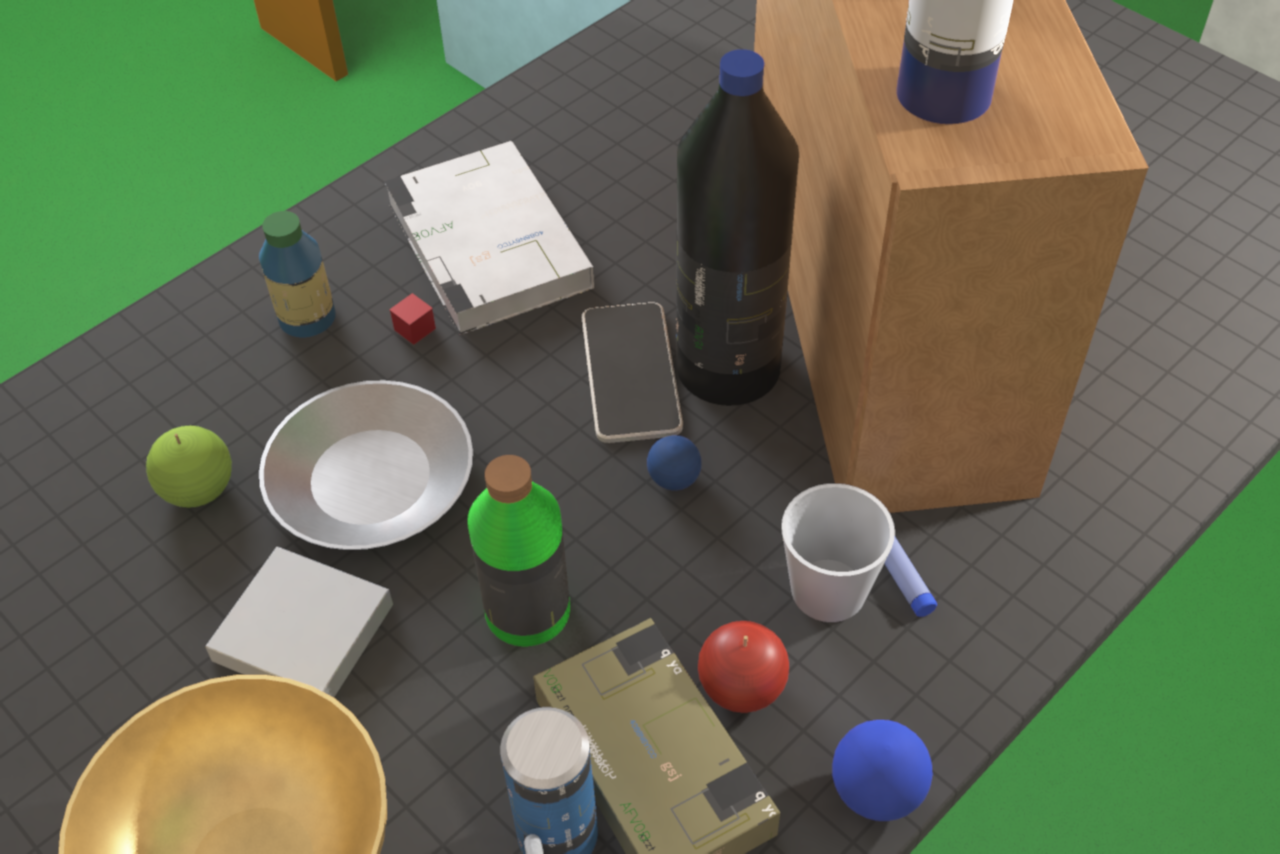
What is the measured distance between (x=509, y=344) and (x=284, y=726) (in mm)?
403

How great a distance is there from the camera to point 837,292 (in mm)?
1073

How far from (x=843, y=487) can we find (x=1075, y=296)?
0.691ft

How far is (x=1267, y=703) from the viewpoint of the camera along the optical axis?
198.7 cm

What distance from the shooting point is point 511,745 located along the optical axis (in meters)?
0.871

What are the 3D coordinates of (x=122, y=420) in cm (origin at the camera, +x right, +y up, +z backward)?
(-42.7, 0.5, -120.8)

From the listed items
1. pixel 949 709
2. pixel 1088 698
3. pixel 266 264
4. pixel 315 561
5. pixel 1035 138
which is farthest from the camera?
pixel 1088 698

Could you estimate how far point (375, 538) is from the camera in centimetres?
110.8

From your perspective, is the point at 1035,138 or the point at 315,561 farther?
the point at 315,561

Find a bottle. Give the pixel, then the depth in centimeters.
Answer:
(295,277), 120.8 centimeters

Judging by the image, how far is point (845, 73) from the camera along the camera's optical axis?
975 mm

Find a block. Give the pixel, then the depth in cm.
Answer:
[413, 319], 123.9 cm

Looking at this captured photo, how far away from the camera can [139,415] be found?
1211 mm

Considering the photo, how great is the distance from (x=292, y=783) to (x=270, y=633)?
0.379 ft

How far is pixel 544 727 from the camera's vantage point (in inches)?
34.59

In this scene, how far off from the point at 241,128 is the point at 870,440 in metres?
2.036

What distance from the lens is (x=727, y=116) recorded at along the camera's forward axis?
3.304 ft

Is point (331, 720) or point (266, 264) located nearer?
point (331, 720)

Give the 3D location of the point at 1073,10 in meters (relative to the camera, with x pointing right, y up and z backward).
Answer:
(0.455, 0.437, -1.537)
